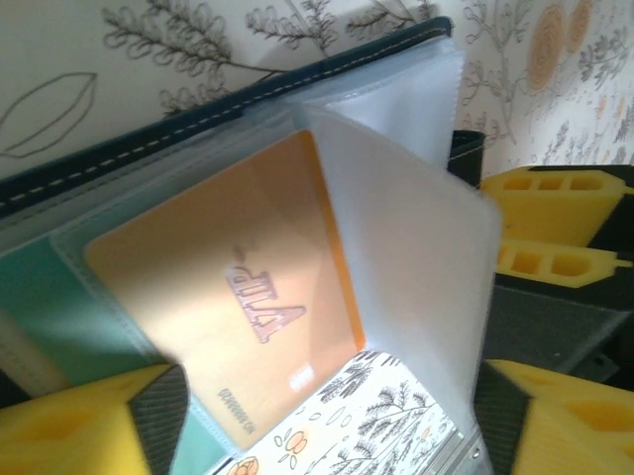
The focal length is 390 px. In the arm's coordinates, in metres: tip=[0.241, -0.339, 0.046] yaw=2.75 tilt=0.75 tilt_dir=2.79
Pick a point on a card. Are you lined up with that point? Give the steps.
Card: at (230, 272)
Where the gripper would land if lowered vertically: (279, 342)
Error right in the image ≈ -0.012 m
Error up in the image ≈ 0.026 m
Image right, in the arm's axes = (cos(yaw), sin(yaw)) = (cos(2.75), sin(2.75)) = (-0.924, 0.382)
Image up, in the arm's axes = (-sin(yaw), cos(yaw)) = (-0.382, -0.924)
Move = error right × image right + error up × image up = -0.012 × (-0.924, 0.382) + 0.026 × (-0.382, -0.924) = (0.001, -0.029) m
New position = tip + move = (0.241, -0.339) + (0.001, -0.029) = (0.242, -0.368) m
Length of the move = √(0.001² + (-0.029)²) = 0.029 m
Lined up (within 0.02 m)? 0.029 ≥ 0.02, so no
